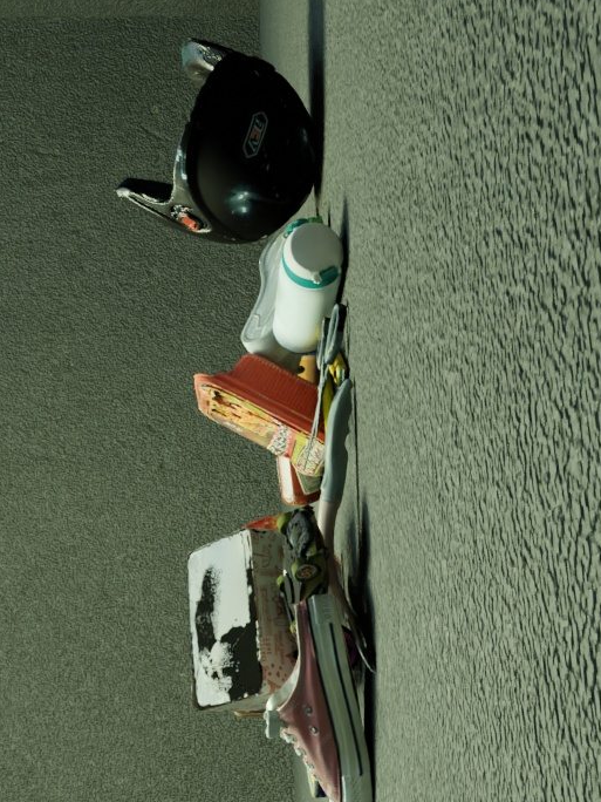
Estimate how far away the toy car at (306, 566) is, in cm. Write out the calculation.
Opposite edges: (288, 510), (295, 626)
True size parallel to the image plane ~ 11.1 cm
Apparent size = sqrt((295 - 288)**2 + (626 - 510)**2) = 116 px
Focal length ~ 1070 px
Distance from the camera = focal length * true size / apparent size = 1070 * 11.1 / 116 = 102.4 cm
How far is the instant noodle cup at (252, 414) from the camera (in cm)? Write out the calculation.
Opposite edges: (194, 375), (323, 453)
True size parallel to the image plane ~ 18.4 cm
Apparent size = sqrt((323 - 194)**2 + (453 - 375)**2) = 151 px
Distance from the camera = focal length * true size / apparent size = 1070 * 18.4 / 151 = 130.4 cm
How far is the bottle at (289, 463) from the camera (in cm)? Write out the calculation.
Opposite edges: (302, 358), (298, 506)
True size parallel to the image plane ~ 20.7 cm
Apparent size = sqrt((302 - 298)**2 + (506 - 358)**2) = 148 px
Distance from the camera = focal length * true size / apparent size = 1070 * 20.7 / 148 = 149.7 cm
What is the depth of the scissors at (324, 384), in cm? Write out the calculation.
Opposite edges: (331, 307), (313, 452)
True size parallel to the image plane ~ 14.9 cm
Apparent size = sqrt((331 - 313)**2 + (452 - 307)**2) = 146 px
Distance from the camera = focal length * true size / apparent size = 1070 * 14.9 / 146 = 109.2 cm
